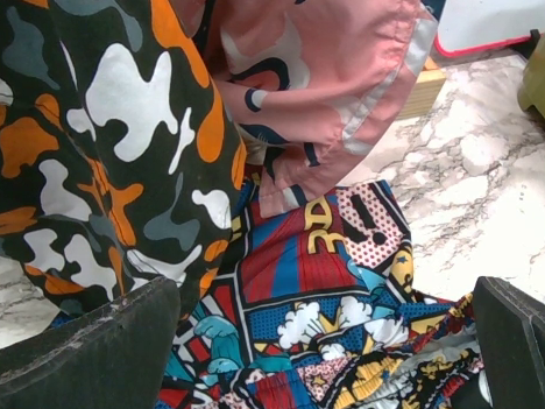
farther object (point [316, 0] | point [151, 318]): Point [316, 0].
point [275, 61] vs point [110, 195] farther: Point [275, 61].
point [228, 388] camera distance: 13.2 in.
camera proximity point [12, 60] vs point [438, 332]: Point [12, 60].
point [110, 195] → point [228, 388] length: 6.7 in.
